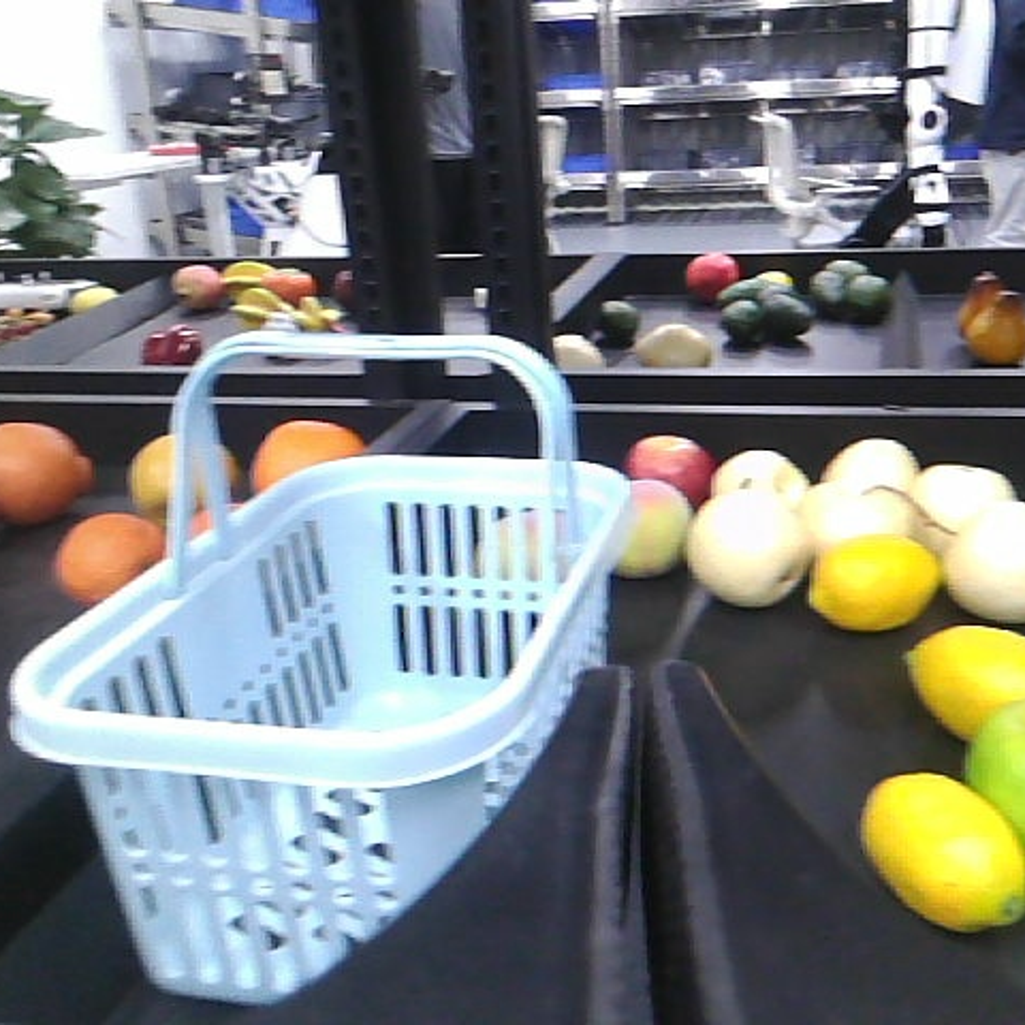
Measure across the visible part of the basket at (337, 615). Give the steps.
Real size ≈ 28.7 cm
Edge pixels: (141, 954), (499, 339)
Size in the image = √((499 − 141)² + (954 − 339)²) = 712 px
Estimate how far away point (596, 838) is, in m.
0.081
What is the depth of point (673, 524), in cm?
79.5
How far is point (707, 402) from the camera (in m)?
1.061
